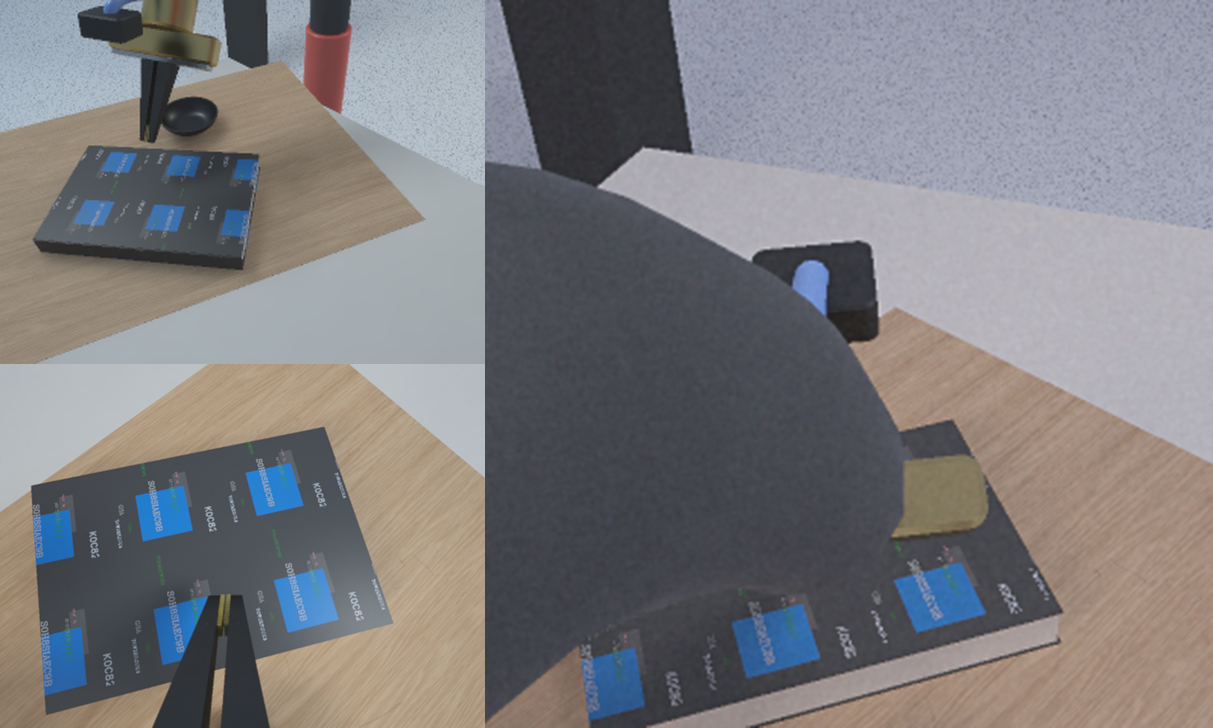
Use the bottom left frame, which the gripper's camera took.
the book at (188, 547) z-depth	19.0cm
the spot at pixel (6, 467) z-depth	22.9cm
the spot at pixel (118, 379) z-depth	25.3cm
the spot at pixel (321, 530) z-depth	19.5cm
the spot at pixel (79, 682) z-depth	16.9cm
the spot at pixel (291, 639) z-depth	17.7cm
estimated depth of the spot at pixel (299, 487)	20.3cm
